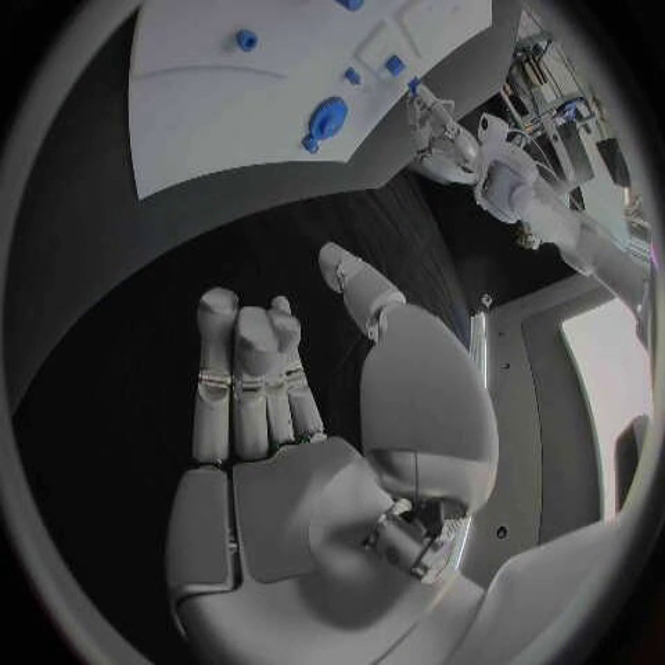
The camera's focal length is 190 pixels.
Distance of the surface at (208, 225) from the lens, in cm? 24.7
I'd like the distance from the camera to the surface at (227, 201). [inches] 9.4
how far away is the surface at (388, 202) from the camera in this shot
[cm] 160.3
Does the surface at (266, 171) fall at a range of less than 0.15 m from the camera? no
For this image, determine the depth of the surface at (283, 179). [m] 0.290
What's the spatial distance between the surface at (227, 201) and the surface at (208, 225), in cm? 4.5
